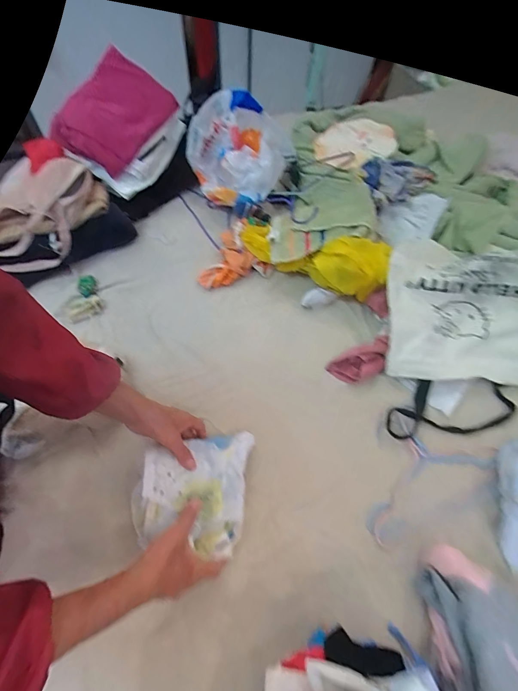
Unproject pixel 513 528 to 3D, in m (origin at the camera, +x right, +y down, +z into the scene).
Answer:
(0.372, 0.267, 0.486)

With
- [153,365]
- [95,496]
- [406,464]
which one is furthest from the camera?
[153,365]

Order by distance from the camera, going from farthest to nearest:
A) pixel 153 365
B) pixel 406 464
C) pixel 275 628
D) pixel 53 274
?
pixel 53 274
pixel 153 365
pixel 406 464
pixel 275 628

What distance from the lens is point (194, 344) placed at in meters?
0.668

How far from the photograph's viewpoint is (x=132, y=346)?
66.4 cm

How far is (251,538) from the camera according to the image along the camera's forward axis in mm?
491

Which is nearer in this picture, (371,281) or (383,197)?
(371,281)

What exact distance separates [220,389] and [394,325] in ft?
1.170

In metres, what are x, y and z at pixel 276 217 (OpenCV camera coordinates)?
(0.042, -0.305, 0.790)

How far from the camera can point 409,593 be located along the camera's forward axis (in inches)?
18.40

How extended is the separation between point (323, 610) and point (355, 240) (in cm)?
61.5

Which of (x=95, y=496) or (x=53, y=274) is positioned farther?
(x=53, y=274)

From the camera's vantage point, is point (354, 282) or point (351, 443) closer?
point (351, 443)

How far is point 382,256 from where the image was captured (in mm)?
660

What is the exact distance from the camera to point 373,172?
77.8 cm

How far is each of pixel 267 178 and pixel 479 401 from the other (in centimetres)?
65.8

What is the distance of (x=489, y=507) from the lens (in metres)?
0.519

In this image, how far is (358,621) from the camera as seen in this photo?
17.50 inches

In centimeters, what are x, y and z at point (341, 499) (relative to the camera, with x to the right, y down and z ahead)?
(13.2, 24.7, 53.5)

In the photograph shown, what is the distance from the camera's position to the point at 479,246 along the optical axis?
75.8cm

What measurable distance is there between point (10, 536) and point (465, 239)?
1.006 m

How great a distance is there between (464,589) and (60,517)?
1.852 ft

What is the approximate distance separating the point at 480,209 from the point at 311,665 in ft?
2.785
